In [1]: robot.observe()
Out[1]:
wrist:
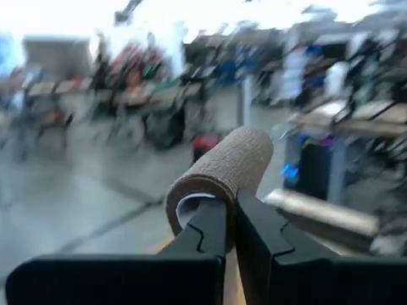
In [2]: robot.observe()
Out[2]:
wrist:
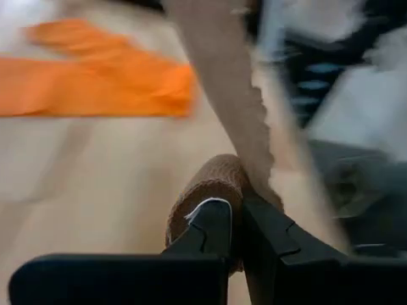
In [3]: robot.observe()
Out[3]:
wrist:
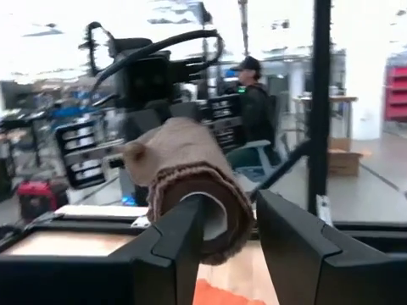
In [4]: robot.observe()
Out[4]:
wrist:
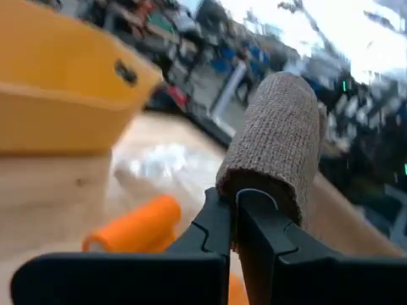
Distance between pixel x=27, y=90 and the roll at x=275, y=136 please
0.23 metres.
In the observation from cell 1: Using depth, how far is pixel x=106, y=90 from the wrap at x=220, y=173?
4.17 metres.
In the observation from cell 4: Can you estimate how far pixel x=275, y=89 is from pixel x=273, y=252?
0.09 metres.
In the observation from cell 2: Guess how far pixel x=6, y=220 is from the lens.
0.18 metres.
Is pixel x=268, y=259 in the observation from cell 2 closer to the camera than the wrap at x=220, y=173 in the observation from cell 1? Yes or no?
Yes.
